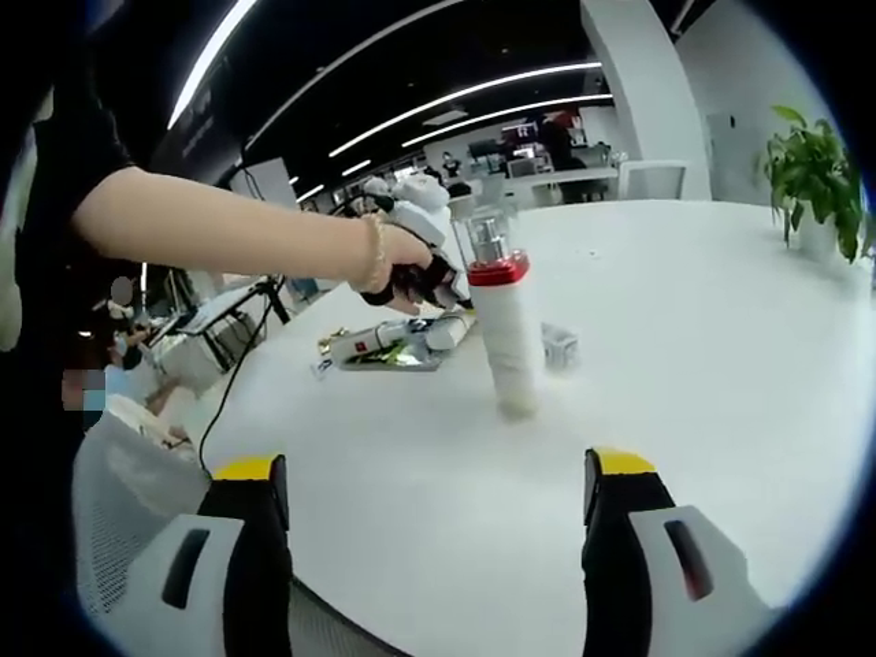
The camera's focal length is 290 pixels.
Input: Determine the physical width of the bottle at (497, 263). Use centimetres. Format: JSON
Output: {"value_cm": 4.3}
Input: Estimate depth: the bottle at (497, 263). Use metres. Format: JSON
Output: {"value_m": 0.179}
